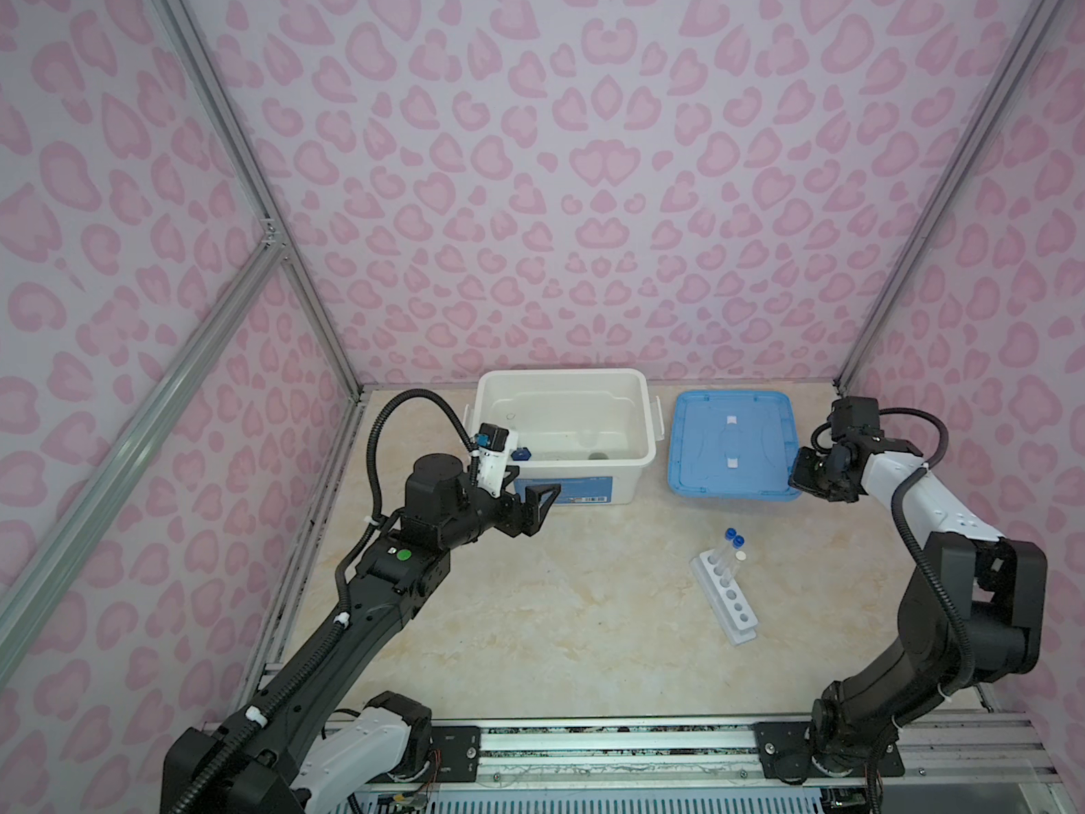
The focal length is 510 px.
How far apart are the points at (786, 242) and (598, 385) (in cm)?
45.7
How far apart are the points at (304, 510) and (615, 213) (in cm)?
85.8
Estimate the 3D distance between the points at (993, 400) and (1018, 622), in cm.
53.1
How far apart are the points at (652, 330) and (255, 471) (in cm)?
83.7
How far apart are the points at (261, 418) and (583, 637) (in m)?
0.693
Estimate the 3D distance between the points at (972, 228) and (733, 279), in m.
0.396
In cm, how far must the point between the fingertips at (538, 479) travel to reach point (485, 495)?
11.5
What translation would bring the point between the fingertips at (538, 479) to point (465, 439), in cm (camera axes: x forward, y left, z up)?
-12.2, 8.4, 6.1
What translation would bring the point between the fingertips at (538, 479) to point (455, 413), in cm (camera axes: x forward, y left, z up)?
-13.5, 9.4, 9.4
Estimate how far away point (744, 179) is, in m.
0.909
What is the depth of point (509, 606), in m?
0.894
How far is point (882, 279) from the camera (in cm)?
105.6
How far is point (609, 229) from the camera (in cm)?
97.9
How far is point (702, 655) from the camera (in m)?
0.841
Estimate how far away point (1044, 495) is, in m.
0.761
